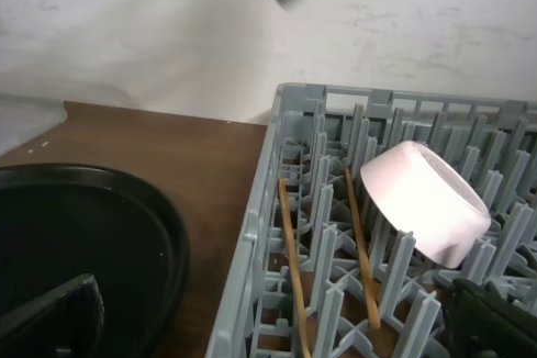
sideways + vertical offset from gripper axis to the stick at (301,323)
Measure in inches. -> right by 0.9 in, down by 5.5 in
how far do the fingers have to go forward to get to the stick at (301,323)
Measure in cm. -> about 11.4 cm
